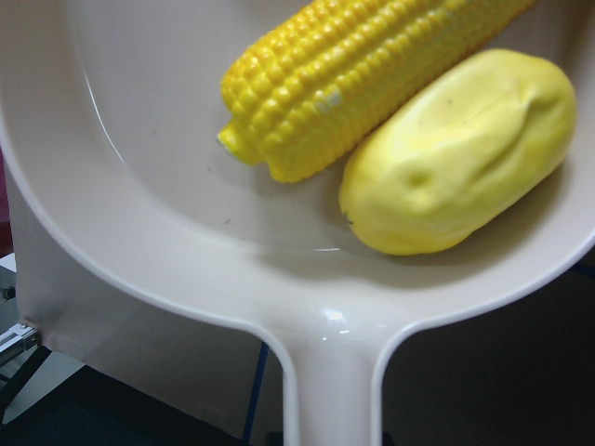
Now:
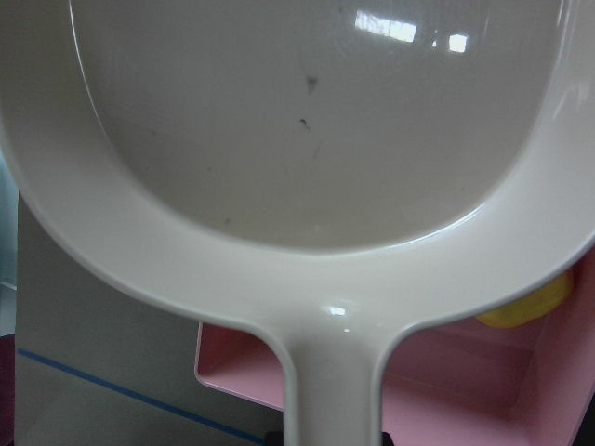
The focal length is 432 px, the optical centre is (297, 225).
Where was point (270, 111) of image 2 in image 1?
out of view
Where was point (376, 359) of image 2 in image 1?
moved
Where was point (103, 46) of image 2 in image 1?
out of view
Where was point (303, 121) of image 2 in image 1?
out of view
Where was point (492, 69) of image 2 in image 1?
out of view
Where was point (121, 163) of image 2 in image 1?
out of view
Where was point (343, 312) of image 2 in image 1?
moved
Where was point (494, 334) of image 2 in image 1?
out of view
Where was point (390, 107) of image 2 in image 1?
out of view
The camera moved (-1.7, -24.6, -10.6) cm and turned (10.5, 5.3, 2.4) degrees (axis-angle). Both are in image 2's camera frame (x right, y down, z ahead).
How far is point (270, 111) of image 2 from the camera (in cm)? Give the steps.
In image 1: out of view, so can't triangulate
Depth by eye: about 17.5 cm
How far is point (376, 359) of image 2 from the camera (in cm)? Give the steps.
In image 1: it moved, so can't triangulate
Depth by eye: about 13.1 cm
